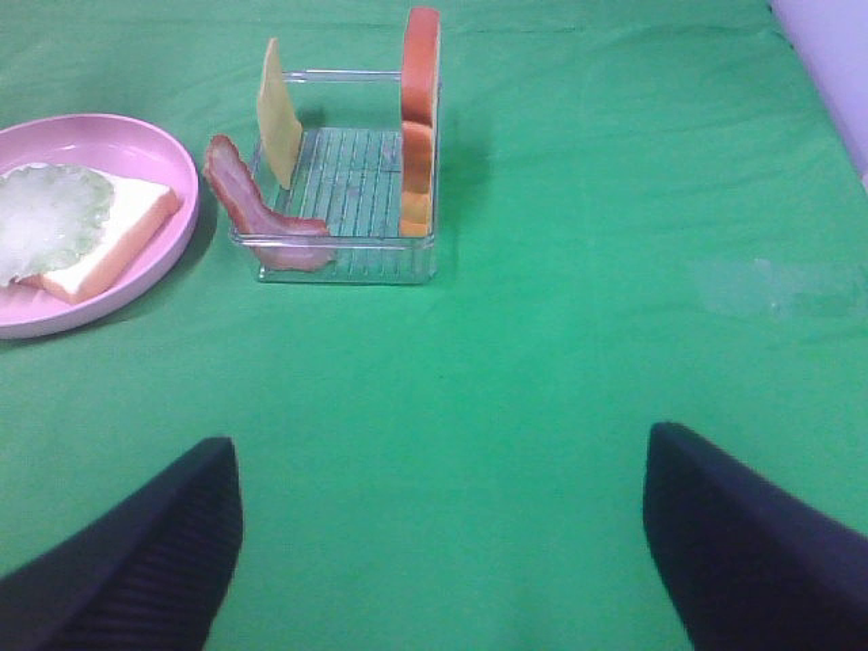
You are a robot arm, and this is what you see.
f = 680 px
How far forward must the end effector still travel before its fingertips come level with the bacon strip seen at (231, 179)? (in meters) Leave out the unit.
0.336
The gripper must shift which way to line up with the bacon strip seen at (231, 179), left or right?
left
